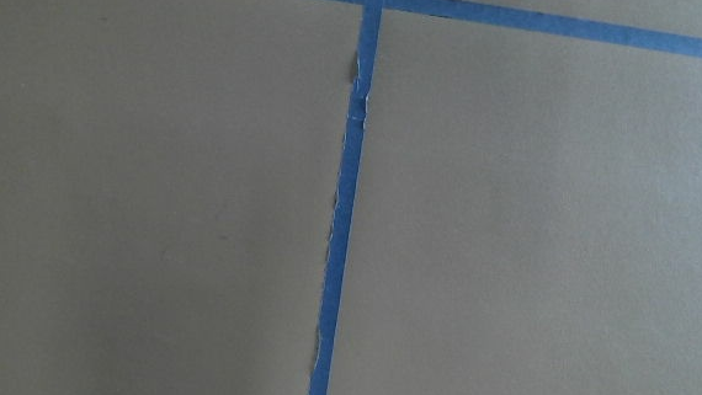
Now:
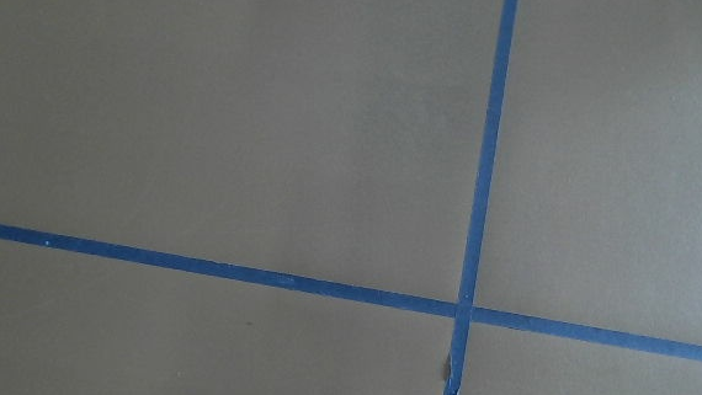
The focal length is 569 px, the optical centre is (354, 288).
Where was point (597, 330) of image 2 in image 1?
[538, 15]
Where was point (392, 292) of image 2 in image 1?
out of view
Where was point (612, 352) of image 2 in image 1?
[555, 42]
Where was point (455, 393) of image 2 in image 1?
[363, 98]
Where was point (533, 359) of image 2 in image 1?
[459, 54]
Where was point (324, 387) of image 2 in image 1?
[204, 95]
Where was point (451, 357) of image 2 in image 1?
[358, 54]
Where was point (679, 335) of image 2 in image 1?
[637, 19]
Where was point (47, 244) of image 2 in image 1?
out of view
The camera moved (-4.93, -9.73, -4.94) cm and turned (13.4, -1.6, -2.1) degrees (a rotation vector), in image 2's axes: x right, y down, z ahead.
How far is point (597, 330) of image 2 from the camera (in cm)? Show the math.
Match in image 1: (538, 15)
Lens distortion: small
Corrected for the turn = (538, 15) rotated by (-13.4, 1.6, 2.1) degrees = (548, 169)
Disparity in y = 169 − 330 = -161 px
Pixels from centre = 169 − 288 = -119 px
Depth = (focal length × move down − pixels from centre × move ahead) / disparity = (569 × (-9.73) − (-119) × (-4.94)) / (-161) = (-5536.37 − 587.86) / (-161) = -6124.23 / (-161) = 38.0 cm
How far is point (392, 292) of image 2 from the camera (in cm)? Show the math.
Match in image 1: out of view, so can't triangulate
Depth ≈ 38.4 cm
